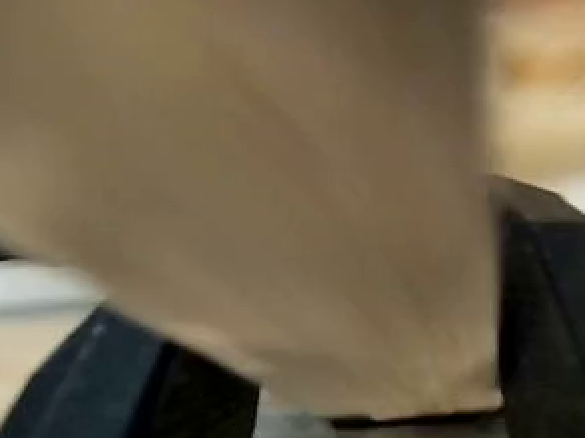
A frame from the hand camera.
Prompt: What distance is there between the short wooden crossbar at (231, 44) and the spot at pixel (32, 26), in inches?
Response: About 0.5in

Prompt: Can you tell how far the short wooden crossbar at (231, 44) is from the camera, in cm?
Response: About 4.2cm

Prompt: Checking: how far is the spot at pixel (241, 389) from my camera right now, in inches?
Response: About 3.1in

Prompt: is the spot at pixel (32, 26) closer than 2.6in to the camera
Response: Yes

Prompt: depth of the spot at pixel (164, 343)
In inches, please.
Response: About 2.7in

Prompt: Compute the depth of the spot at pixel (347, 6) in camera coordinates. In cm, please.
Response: About 3.9cm

